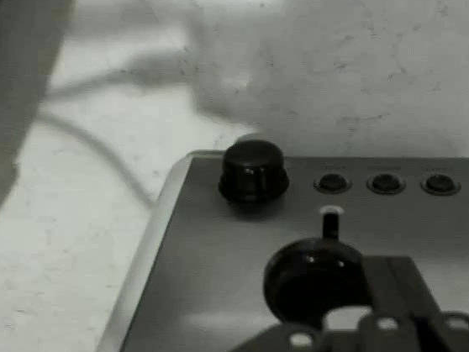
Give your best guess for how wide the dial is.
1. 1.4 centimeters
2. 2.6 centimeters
2

